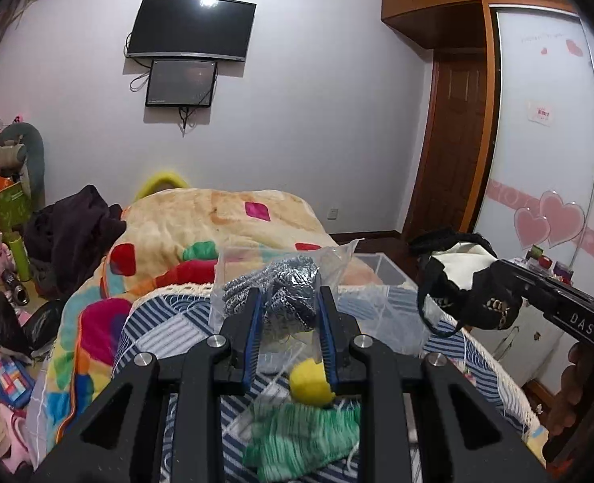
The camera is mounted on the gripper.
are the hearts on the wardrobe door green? no, they're pink
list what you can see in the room bed with blankets, wall-mounted screens, clear plastic bin, silvery stuff in a clear bag, green cloth, yellow object, black and white bag or cap, wardrobe, brown door
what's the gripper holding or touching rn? It looks like it has a clear plastic bag with something silvery inside between its fingers.
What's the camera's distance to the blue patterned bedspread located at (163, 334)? 24.1 cm from the camera.
